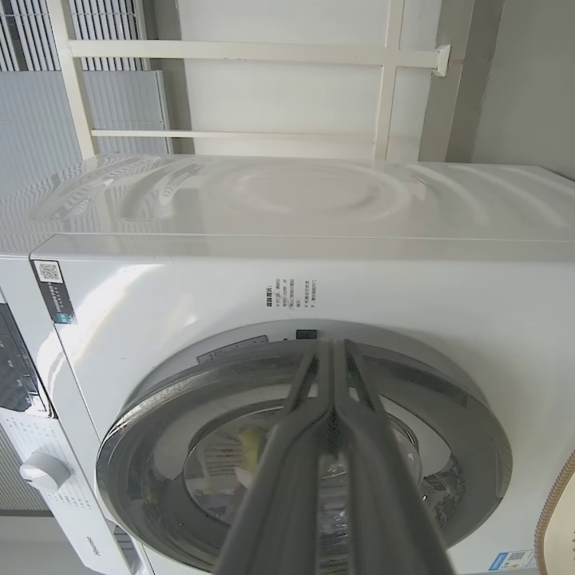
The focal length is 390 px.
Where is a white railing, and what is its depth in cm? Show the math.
Position in the image: (394, 58)
Opposite edges: (64, 79), (394, 79)
Span in pixels = 394 − 64 = 330 px
Real span ≈ 75.4 cm
Depth = focal length × real span ÷ span in pixels = 390 × 75.4 ÷ 330 = 89.1 cm
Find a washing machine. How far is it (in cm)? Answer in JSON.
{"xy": [141, 288], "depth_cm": 34.5}
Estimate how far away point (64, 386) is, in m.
0.401
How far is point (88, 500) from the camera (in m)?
0.503
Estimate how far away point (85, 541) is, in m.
0.558
